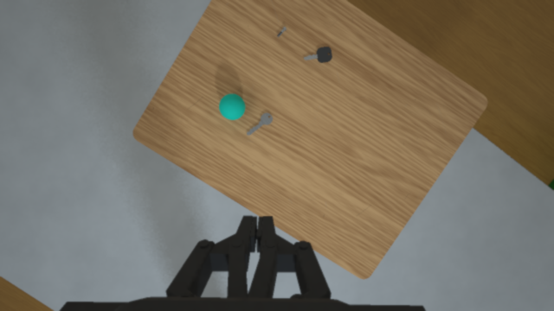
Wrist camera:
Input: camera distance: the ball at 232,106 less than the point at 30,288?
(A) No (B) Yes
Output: (B)
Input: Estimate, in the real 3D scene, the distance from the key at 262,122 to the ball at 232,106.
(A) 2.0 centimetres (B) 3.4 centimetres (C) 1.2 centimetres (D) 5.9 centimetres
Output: (D)
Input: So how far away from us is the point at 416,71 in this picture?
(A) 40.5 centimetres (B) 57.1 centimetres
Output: (A)
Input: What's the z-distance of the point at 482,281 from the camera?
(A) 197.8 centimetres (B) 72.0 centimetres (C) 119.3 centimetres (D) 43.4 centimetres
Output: (D)
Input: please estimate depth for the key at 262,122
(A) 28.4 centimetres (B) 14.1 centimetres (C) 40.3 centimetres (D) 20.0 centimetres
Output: (C)
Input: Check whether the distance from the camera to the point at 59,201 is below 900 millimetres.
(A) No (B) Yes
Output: (B)
